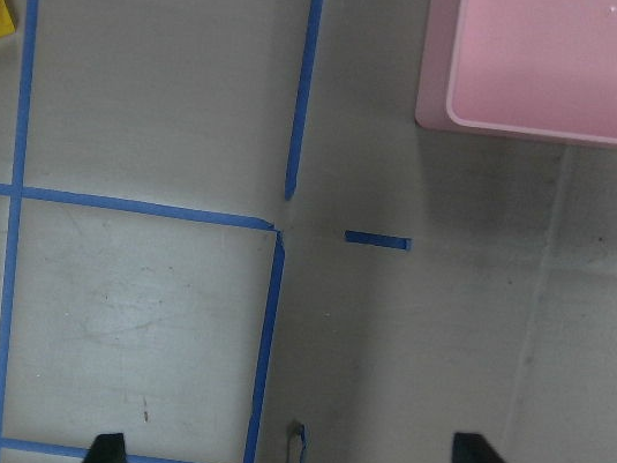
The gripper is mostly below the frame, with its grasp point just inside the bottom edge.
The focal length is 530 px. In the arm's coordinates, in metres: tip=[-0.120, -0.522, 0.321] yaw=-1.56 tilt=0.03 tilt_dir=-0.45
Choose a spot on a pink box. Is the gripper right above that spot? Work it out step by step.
Pink box: at (520, 55)
Spot straight below the gripper: (262, 281)
Offset right in the image ≈ 0.228 m
Offset up in the image ≈ 0.193 m
Image right, in the arm's axes = (cos(yaw), sin(yaw)) = (cos(-1.56), sin(-1.56)) = (0.011, -1.000)
Image up, in the arm's axes = (-sin(yaw), cos(yaw)) = (1.000, 0.011)
Move = offset right × image right + offset up × image up = 0.228 × (0.011, -1.000) + 0.193 × (1.000, 0.011) = (0.196, -0.226) m
Target = tip + move = (-0.120, -0.522) + (0.196, -0.226) = (0.076, -0.748) m
Distance to move = √(0.196² + (-0.226)²) = 0.299 m
Lined up (within 0.02 m)? 0.299 ≥ 0.02, so no
